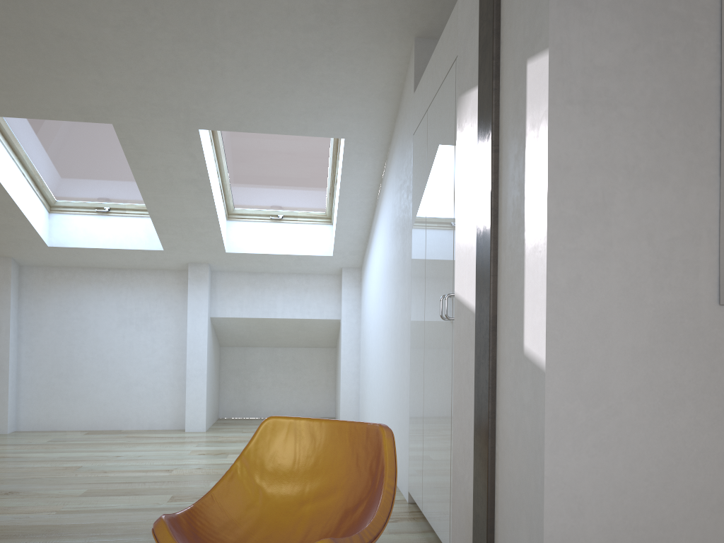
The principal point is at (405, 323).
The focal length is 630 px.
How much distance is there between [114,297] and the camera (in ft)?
21.1

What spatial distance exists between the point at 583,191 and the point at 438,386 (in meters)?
1.80

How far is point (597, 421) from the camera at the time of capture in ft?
4.31

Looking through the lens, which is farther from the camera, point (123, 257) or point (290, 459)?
point (123, 257)

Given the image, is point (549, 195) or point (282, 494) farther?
point (282, 494)

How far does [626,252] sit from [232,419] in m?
6.58

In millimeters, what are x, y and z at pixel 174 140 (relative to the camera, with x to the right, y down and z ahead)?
(-1707, -1353, 4635)

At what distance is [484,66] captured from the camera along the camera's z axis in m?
1.71

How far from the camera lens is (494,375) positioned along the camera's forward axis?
1.62 metres

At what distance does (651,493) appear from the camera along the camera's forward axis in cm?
133

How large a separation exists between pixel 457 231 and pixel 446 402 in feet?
3.35

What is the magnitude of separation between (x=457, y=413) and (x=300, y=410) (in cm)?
574

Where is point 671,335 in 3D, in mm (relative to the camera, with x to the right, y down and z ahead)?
(569, 26, 1343)

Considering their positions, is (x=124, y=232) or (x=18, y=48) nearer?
(x=18, y=48)

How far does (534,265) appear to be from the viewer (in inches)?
53.8

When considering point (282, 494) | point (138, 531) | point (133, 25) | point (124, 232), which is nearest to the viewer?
point (282, 494)

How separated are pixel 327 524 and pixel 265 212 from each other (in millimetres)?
4662

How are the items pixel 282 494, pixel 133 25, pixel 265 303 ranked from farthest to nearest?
1. pixel 265 303
2. pixel 133 25
3. pixel 282 494

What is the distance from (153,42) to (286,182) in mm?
2126

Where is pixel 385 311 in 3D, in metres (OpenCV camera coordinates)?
(-0.15, -0.09, 4.88)

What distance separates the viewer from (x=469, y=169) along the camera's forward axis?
1.93m

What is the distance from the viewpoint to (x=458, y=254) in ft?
6.71

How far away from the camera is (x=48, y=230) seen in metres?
5.96
